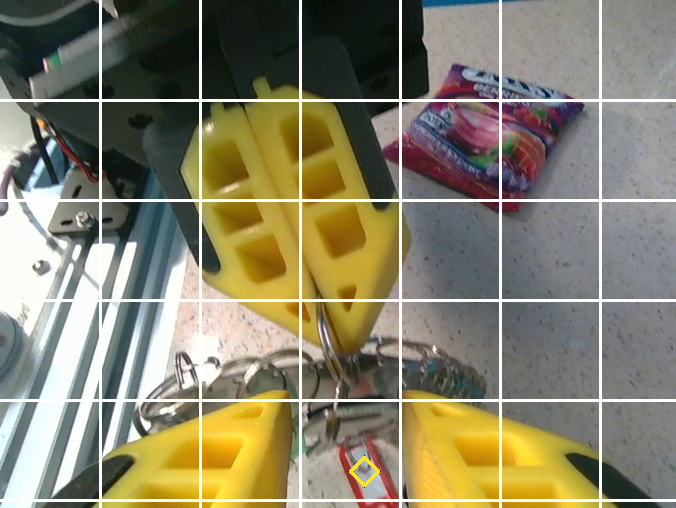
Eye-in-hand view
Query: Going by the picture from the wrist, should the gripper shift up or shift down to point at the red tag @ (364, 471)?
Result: down
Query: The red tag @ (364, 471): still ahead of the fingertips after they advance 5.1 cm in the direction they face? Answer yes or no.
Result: Yes
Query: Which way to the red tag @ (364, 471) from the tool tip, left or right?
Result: right
